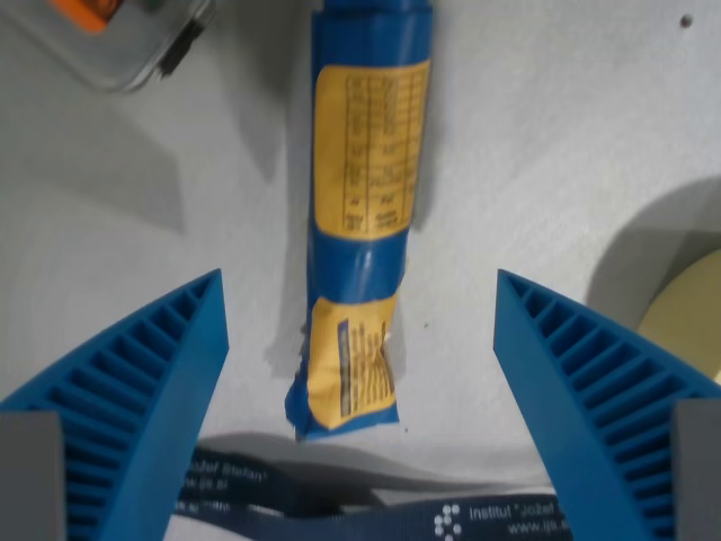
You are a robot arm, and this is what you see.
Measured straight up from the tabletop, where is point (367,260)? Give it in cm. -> 3.4 cm
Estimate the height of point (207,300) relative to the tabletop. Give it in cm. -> 10.1 cm
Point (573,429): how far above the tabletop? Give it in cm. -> 13.4 cm
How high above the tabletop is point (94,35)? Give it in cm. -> 2.3 cm
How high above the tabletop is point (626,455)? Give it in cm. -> 14.5 cm
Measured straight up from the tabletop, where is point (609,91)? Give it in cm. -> 0.0 cm
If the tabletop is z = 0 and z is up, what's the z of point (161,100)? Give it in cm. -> 0.0 cm
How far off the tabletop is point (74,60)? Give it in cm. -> 2.3 cm
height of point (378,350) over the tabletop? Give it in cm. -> 3.0 cm
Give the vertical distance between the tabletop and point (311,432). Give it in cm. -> 2.8 cm
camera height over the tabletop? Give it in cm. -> 22.6 cm
